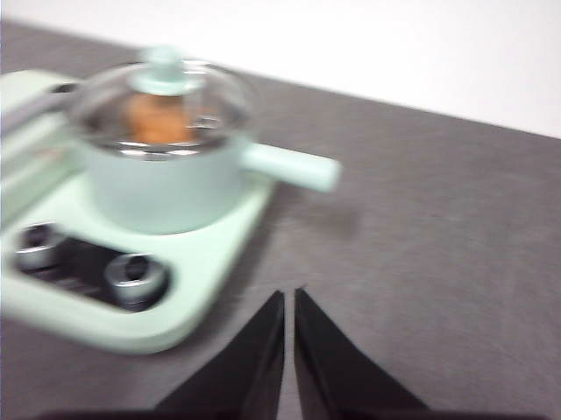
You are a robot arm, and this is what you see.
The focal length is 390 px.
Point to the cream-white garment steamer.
Cream-white garment steamer not found.
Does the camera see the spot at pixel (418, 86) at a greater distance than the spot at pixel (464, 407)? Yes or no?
Yes.
